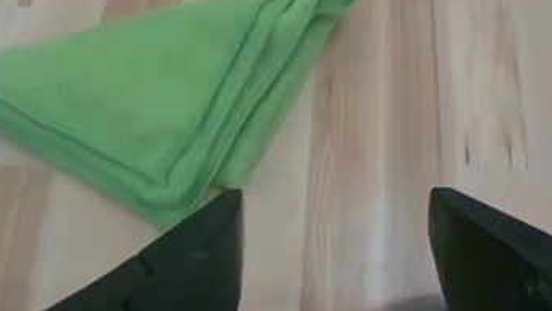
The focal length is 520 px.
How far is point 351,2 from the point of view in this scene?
311 millimetres

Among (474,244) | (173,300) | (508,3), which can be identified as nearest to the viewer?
(173,300)

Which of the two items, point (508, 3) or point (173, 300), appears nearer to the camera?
point (173, 300)

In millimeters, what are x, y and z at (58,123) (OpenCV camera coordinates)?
(-114, -17, 273)

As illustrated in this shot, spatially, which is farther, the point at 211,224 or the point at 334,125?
the point at 334,125

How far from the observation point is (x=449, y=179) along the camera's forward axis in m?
0.30

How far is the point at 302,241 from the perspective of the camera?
11.24 inches

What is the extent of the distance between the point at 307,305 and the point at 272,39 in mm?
144

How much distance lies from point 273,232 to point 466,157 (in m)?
0.12

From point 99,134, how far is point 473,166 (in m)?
0.21

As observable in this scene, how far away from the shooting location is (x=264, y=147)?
0.966ft

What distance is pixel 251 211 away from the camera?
288mm

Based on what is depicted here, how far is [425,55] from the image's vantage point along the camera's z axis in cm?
32.5

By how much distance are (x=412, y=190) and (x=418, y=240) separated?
0.092 ft

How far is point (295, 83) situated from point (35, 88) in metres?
0.14

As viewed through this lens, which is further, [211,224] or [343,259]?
[343,259]

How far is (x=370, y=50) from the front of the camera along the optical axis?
324 millimetres

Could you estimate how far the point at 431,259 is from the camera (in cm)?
28.7

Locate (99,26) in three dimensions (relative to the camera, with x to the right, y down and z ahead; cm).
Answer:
(-10.0, -7.4, 29.3)

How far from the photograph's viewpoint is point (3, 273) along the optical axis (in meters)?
0.27

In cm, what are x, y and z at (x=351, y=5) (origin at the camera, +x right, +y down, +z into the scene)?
(4.7, -9.2, 31.1)

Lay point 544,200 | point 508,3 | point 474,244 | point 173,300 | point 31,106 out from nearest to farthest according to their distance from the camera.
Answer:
1. point 173,300
2. point 474,244
3. point 31,106
4. point 544,200
5. point 508,3
